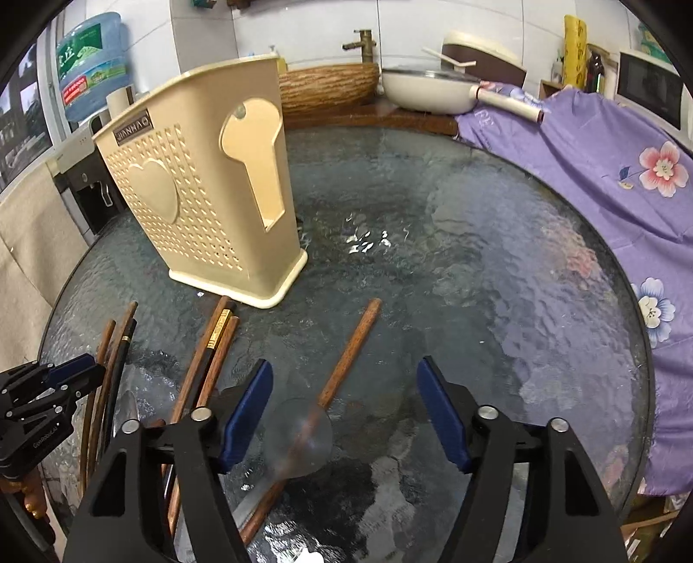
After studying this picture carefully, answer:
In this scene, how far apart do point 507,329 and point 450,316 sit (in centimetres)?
4.3

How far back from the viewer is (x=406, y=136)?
0.430 m

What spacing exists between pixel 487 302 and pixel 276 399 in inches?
6.13

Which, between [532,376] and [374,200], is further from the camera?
[374,200]

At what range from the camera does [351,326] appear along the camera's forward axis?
0.559ft

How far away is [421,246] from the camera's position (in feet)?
0.712

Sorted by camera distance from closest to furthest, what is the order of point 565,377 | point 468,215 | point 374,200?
point 565,377, point 468,215, point 374,200

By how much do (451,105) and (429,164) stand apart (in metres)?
0.380

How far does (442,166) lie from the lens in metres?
0.330

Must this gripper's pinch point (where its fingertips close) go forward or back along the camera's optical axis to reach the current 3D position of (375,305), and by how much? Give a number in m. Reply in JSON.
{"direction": "forward", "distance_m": 0.042}

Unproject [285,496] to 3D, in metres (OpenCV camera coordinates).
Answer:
(-0.031, 0.105, 0.104)

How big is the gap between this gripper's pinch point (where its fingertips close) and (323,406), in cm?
2.9

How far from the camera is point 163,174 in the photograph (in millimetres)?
112

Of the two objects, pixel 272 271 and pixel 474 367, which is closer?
pixel 474 367

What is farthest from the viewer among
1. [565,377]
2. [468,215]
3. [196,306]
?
[468,215]

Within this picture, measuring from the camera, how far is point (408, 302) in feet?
0.590

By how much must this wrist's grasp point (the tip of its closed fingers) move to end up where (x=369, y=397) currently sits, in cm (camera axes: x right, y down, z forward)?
(1.2, 2.2, 1.0)

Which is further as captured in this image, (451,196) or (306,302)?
(451,196)

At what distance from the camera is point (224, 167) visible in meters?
0.107

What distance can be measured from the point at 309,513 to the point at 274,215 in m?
0.173

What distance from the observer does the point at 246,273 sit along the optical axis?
16.6cm

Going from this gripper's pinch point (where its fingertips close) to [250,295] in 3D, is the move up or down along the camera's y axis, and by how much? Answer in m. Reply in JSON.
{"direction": "up", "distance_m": 0.034}

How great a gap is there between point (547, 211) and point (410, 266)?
0.223 m

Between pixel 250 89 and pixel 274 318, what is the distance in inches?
5.68

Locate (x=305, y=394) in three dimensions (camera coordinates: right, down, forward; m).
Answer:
(-0.023, 0.059, 0.142)

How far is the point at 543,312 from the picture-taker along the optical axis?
0.533 feet

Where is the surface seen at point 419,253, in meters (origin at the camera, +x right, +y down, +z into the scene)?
(0.060, -0.031, 0.211)
